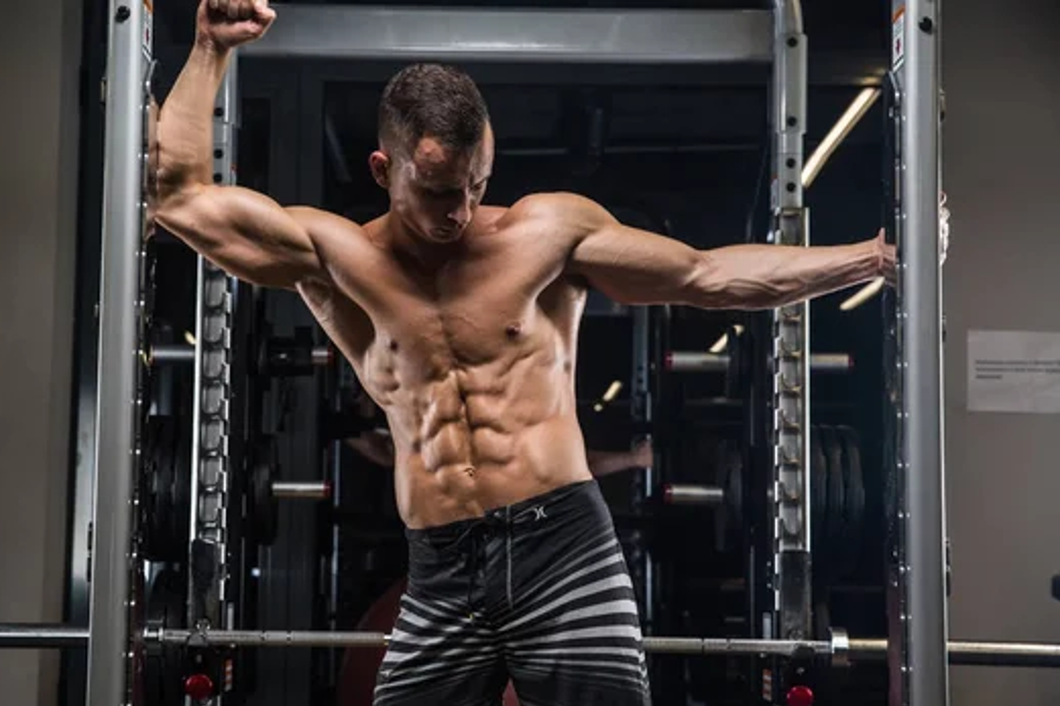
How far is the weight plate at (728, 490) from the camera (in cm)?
301.2
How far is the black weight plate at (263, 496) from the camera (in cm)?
296.3
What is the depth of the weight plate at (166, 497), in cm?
291.8
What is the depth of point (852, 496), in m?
2.990
